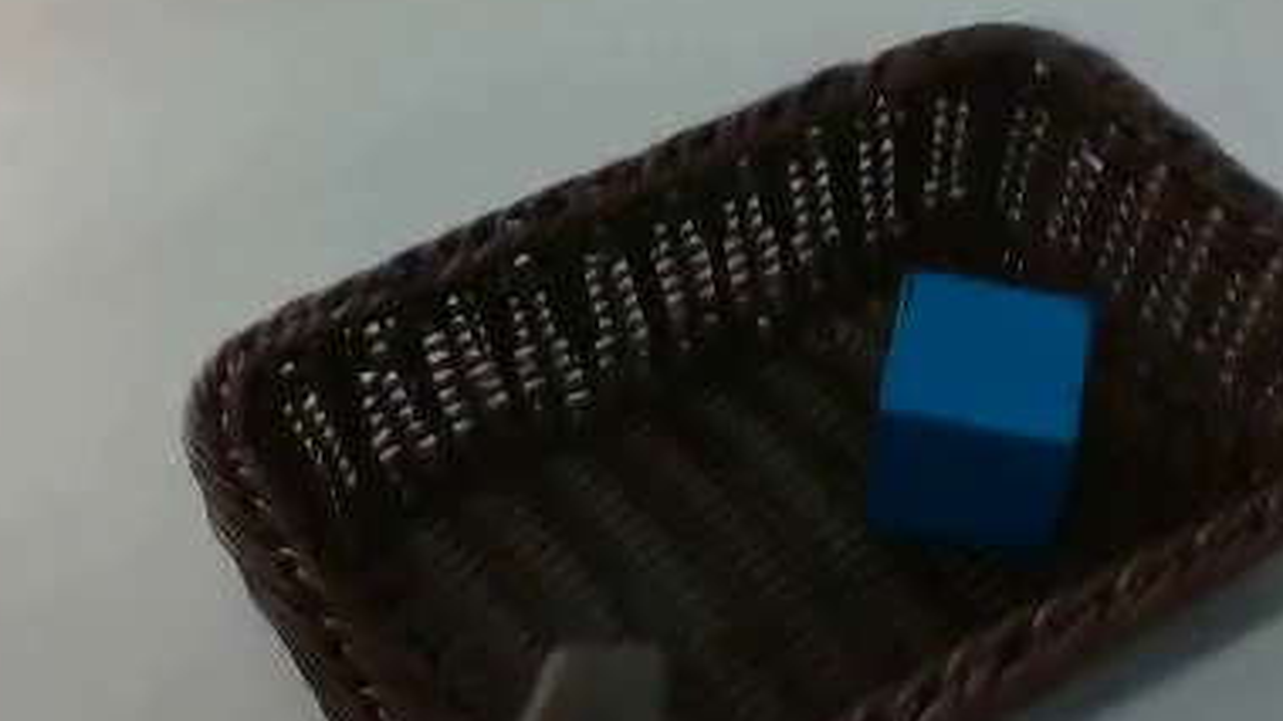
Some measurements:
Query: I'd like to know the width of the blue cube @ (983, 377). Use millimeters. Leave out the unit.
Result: 49
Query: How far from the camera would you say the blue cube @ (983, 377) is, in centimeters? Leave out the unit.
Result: 53
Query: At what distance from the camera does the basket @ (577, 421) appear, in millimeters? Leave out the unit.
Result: 590
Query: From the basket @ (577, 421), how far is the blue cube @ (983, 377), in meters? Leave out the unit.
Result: 0.12
